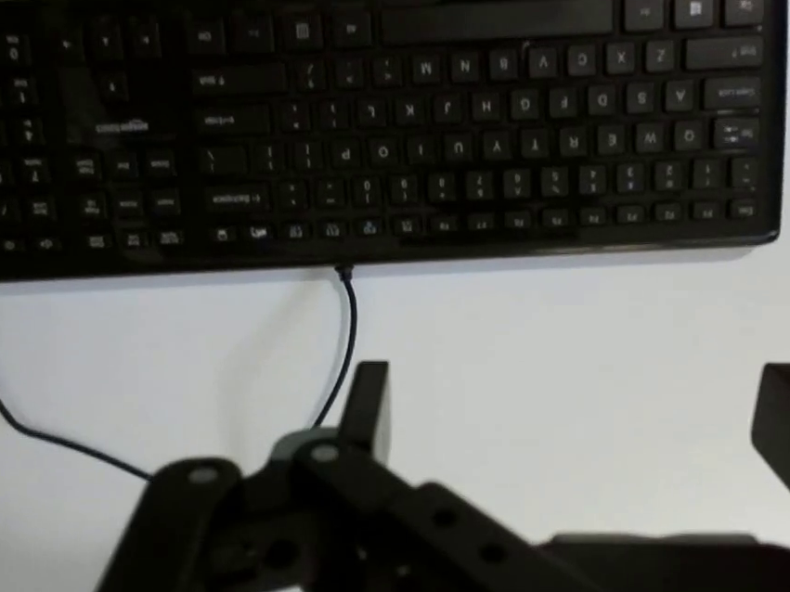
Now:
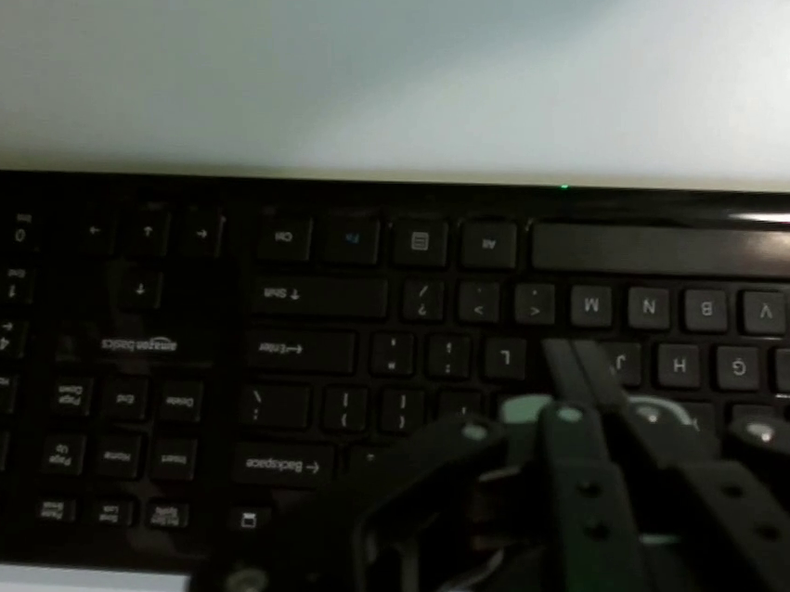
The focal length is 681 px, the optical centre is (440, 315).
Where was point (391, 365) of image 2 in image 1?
[295, 124]
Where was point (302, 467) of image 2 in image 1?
[249, 199]
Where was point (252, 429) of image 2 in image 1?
[212, 177]
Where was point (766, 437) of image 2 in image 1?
on the gripper
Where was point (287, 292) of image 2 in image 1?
[215, 79]
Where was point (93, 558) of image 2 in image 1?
[130, 267]
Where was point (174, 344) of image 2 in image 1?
[146, 124]
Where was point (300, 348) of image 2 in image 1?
[232, 119]
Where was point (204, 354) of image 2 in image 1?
[168, 130]
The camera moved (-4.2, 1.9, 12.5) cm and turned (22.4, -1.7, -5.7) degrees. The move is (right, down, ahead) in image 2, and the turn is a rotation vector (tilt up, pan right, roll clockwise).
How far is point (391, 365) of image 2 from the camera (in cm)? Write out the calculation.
Match in image 1: (295, 124)
Lens distortion: small
Corrected for the turn = (295, 124) rotated by (-22.4, 1.7, 5.7) degrees = (327, 383)
Shift in x = 327 - 391 = -64 px
Pixels from centre = 327 - 440 = -113 px
Depth = (focal length · move right - pixels from centre · move ahead) / shift = (681 · (-4.2) - (-113) · 12.5) / (-64) = (-2860.2 - (-1412.5)) / (-64) = -1447.7 / (-64) = 22.6 cm
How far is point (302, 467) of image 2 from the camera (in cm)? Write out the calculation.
Match in image 1: (249, 199)
Lens distortion: small
Corrected for the turn = (249, 199) rotated by (-22.4, 1.7, 5.7) degrees = (269, 451)
Shift in x = 269 - 302 = -33 px
Pixels from centre = 269 - 440 = -171 px
Depth = (focal length · move right - pixels from centre · move ahead) / shift = (681 · (-4.2) - (-171) · 12.5) / (-33) = (-2860.2 - (-2137.5)) / (-33) = -722.7 / (-33) = 21.9 cm
